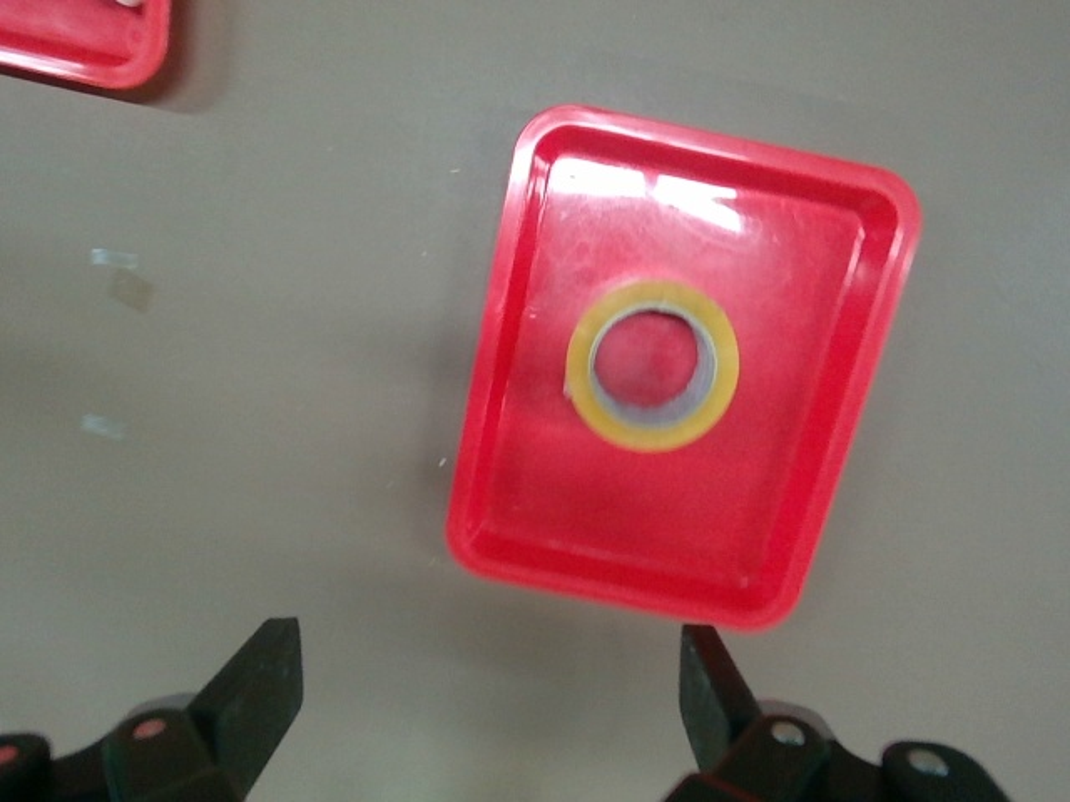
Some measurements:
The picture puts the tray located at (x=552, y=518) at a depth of 49 cm.
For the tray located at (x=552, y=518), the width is 26 cm.
